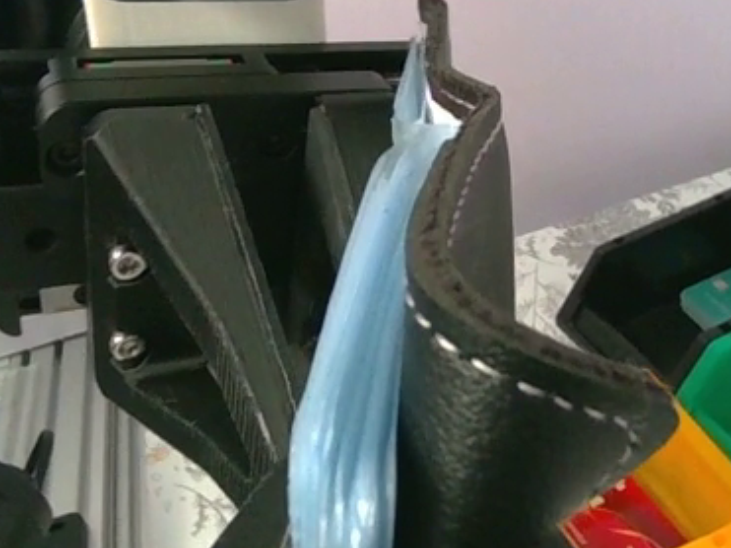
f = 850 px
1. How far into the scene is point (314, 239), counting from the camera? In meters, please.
0.169 m
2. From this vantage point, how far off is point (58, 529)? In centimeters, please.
60.1 cm
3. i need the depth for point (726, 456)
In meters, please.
0.501 m
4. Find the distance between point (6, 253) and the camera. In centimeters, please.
16.8 cm
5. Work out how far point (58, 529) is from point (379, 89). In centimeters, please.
52.9 cm
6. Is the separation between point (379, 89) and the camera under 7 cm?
Nope
